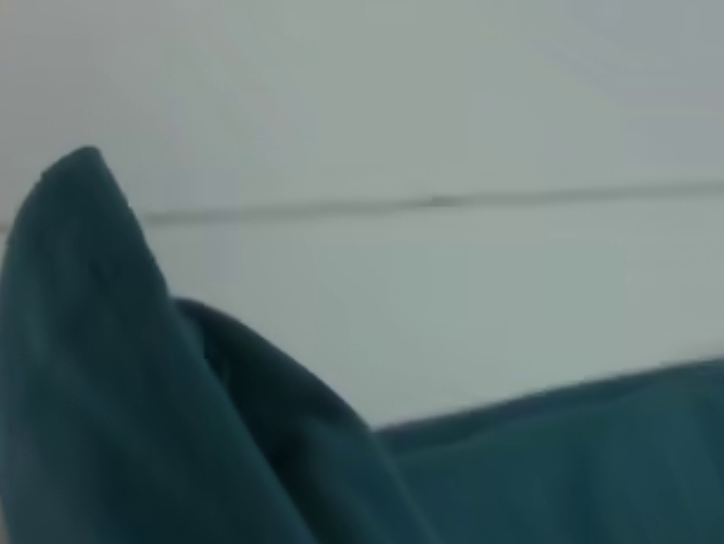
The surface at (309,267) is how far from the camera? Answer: 43.4 cm, roughly.
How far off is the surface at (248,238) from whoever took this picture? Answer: It's 43.0 cm away.
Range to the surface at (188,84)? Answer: 46.6 cm or so.
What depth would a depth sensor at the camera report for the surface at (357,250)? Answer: Maybe 45.2 cm.
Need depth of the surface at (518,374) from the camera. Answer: I'd estimate 45.0 cm.
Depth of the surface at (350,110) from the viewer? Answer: About 50.2 cm.
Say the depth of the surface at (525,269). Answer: About 49.0 cm from the camera.
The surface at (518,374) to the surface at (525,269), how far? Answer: Estimated: 5.2 cm.
